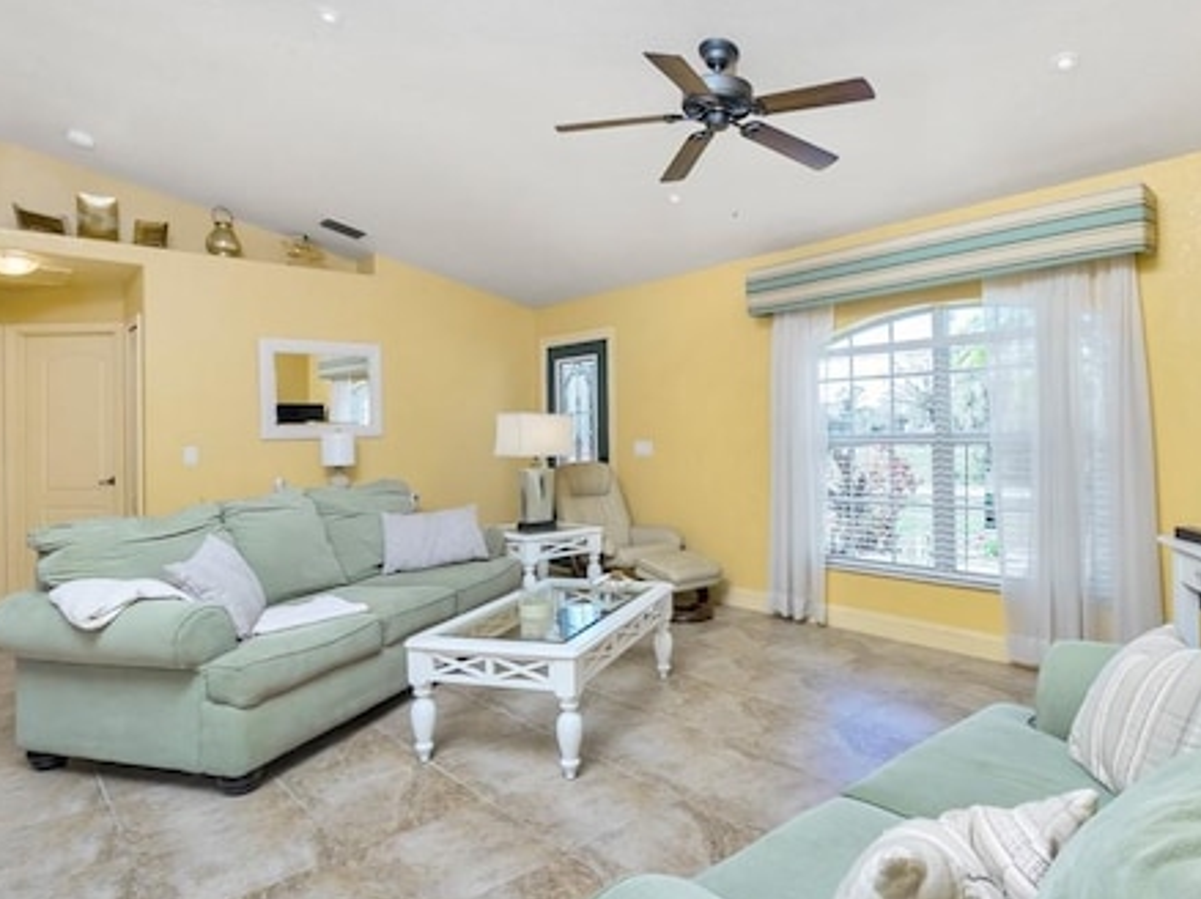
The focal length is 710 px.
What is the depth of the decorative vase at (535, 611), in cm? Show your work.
Edges: (538, 584), (538, 640)
True size ~ 21.8 cm
Size in pixels = 640 - 584 = 56 px
Distance = focal length * true size / size in pixels = 710 * 21.8 / 56 = 276.4 cm
